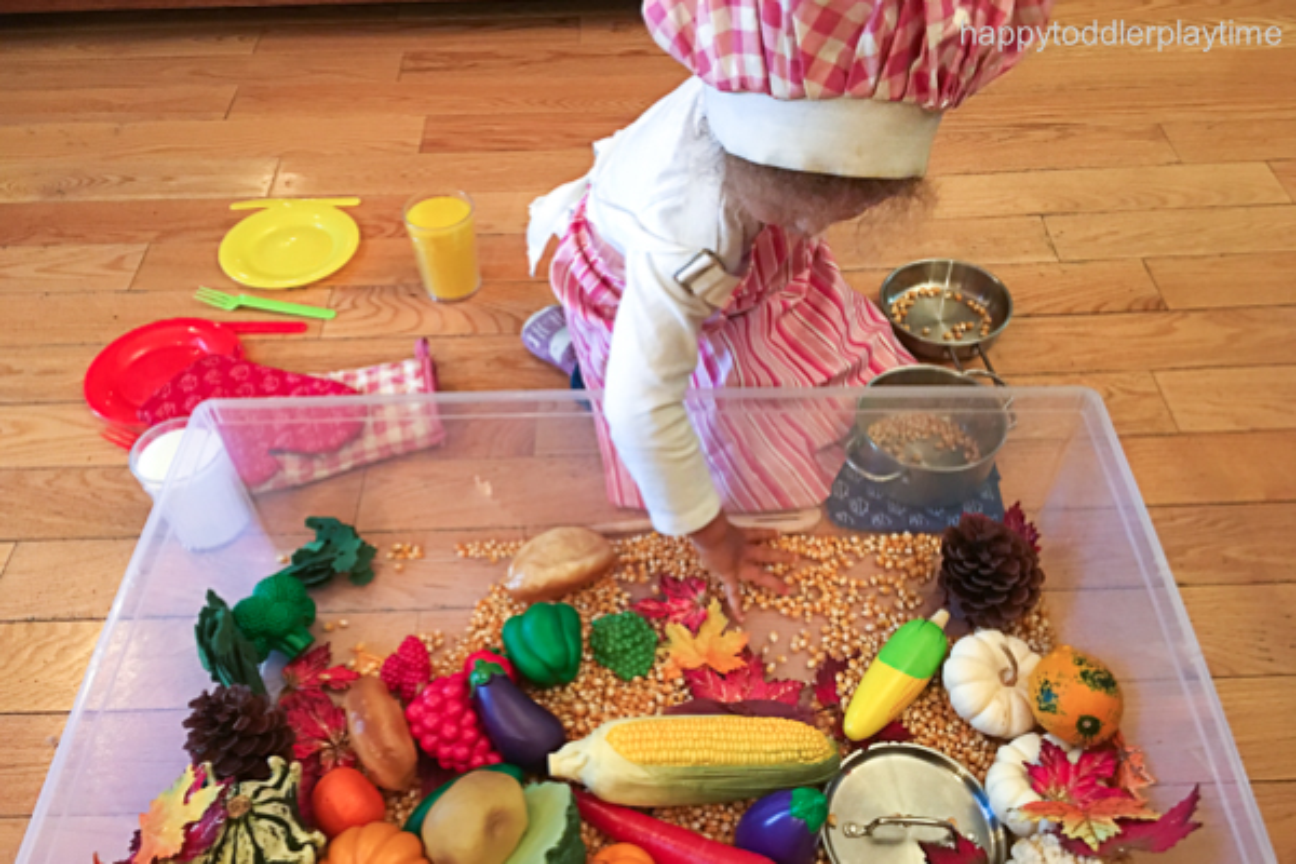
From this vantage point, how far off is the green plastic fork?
The depth is 1.39m.

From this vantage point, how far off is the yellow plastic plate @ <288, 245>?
The depth is 1.47m.

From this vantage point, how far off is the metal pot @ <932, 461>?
The depth is 1.14m.

